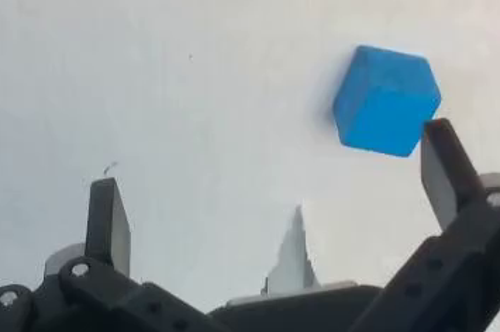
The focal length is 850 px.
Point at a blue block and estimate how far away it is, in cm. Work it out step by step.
Position in the image: (385, 100)
Opposite edges: (376, 152), (396, 50)
Apparent size = √((396 − 376)² + (152 − 50)²) = 104 px
Physical size ≈ 6.9 cm
Depth = focal length × physical size ÷ apparent size = 850 × 6.9 ÷ 104 = 56.4 cm
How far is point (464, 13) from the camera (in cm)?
56.1
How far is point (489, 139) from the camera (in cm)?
63.4
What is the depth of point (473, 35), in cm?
57.2
